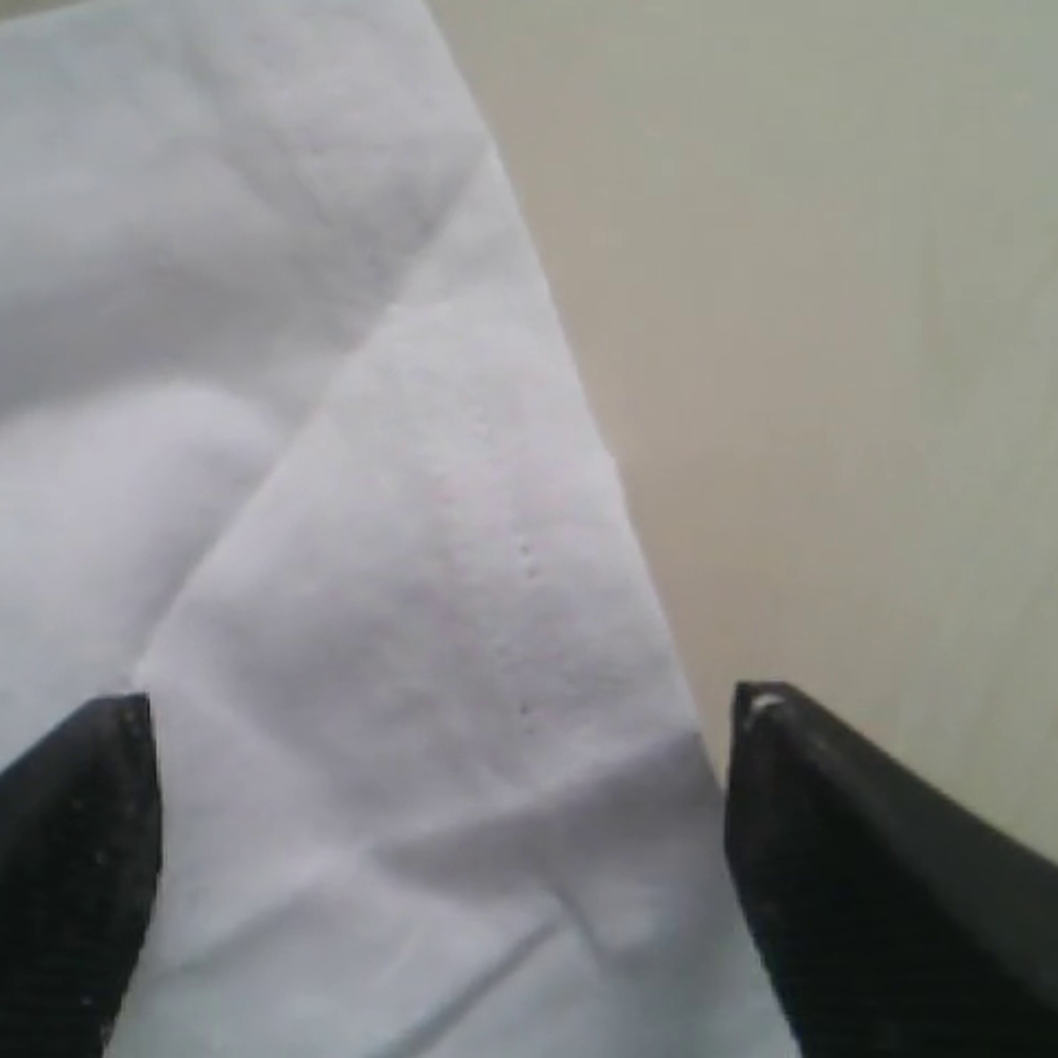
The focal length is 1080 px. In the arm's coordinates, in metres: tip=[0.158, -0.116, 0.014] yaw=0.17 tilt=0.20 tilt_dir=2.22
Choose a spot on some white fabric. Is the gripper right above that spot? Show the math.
White fabric: at (150, 369)
Spot straight below the gripper: (450, 727)
Gap right in the picture: about -0.036 m
Gap up in the picture: about 0.043 m
Picture right, in the arm's axes = (cos(yaw), sin(yaw)) = (cos(0.17), sin(0.17)) = (0.986, 0.169)
Picture up, in the arm's axes = (-sin(yaw), cos(yaw)) = (-0.169, 0.986)
Move = gap right * picture right + gap up * picture up = -0.036 * (0.986, 0.169) + 0.043 * (-0.169, 0.986) = (-0.043, 0.036) m
Target = tip + move = (0.158, -0.116) + (-0.043, 0.036) = (0.115, -0.080) m
Distance to move = sqrt((-0.043)^2 + 0.036^2) = 0.056 m
Lined up (within 0.02 m)? 0.056 >= 0.02, so no
